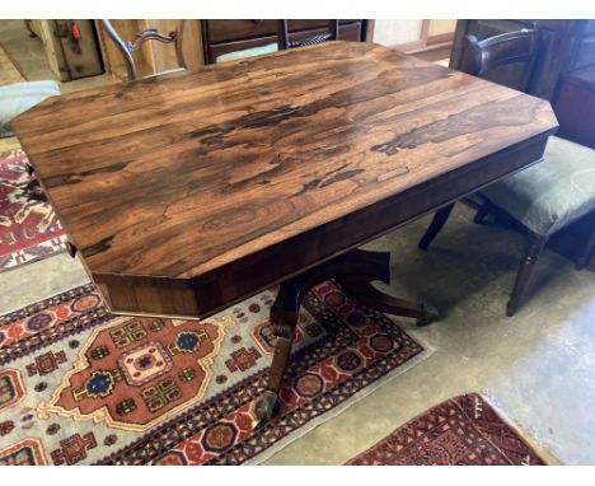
Identify whichever of the mahogany furniture at (270,174) and the dark wood sideboard at (266,33) lies farther from the camera.
The dark wood sideboard.

I need to know which of the patterned oriental rug at (451,439) and the table apron is farther from the camera.
The patterned oriental rug.

wondering how long the mahogany furniture at (270,174) is
Roughly is fine.
1.4 metres.

Straight-line distance, the table apron at (307,243) to the patterned oriental rug at (451,439)? Roughly is fine.
0.9 metres.

